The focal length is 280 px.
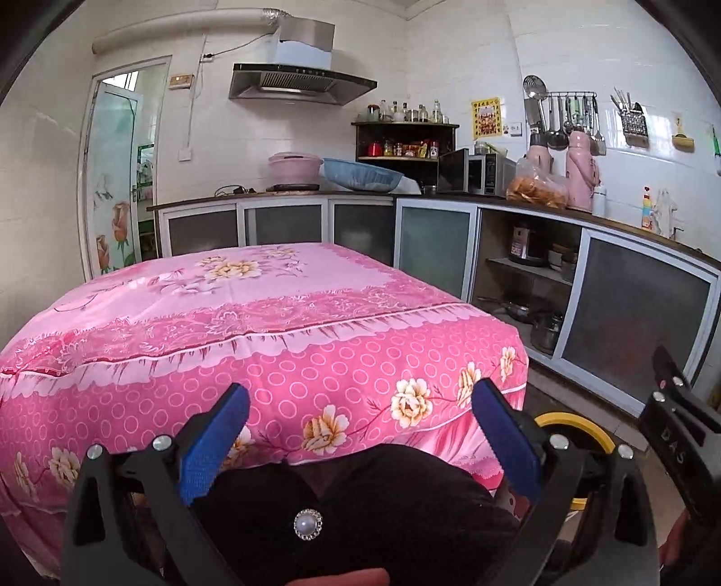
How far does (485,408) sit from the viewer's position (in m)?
0.097

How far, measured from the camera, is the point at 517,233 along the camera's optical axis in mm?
1214

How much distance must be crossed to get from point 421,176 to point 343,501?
7.540ft

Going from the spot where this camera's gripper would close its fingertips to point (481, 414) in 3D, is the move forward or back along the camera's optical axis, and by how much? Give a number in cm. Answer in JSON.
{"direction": "back", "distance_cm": 3.1}

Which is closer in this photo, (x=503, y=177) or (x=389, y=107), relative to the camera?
(x=503, y=177)

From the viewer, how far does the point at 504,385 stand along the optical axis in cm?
33.3

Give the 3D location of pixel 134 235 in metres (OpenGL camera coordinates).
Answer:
(-1.986, 0.630, -1.788)

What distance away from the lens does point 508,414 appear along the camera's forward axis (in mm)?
81

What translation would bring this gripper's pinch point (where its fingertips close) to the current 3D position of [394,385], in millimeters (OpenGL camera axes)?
(32, -39, -121)

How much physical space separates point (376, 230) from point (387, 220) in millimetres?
100

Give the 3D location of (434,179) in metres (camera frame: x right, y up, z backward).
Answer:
(0.578, 0.987, -1.939)

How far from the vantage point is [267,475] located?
0.183m

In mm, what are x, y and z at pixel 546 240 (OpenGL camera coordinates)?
(958, 342, -1165)

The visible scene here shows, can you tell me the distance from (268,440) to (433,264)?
55.88 inches

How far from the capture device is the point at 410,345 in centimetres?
29.1

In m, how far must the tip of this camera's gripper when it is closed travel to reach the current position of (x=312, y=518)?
0.108

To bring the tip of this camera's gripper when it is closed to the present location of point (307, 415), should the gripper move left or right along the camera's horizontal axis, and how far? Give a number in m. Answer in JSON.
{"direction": "left", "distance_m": 0.041}

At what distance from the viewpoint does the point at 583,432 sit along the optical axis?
45.6 centimetres

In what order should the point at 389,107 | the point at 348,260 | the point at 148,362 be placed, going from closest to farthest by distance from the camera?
the point at 148,362 < the point at 348,260 < the point at 389,107

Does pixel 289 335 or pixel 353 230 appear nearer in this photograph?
pixel 289 335

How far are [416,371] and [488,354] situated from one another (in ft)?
0.379

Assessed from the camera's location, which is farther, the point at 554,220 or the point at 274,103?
the point at 274,103

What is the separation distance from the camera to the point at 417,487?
0.548 feet

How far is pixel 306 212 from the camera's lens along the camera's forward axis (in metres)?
1.419

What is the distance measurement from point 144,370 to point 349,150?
7.173ft

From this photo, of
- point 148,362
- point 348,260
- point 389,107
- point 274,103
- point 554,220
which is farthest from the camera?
point 389,107

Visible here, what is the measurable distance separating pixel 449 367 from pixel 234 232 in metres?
1.310
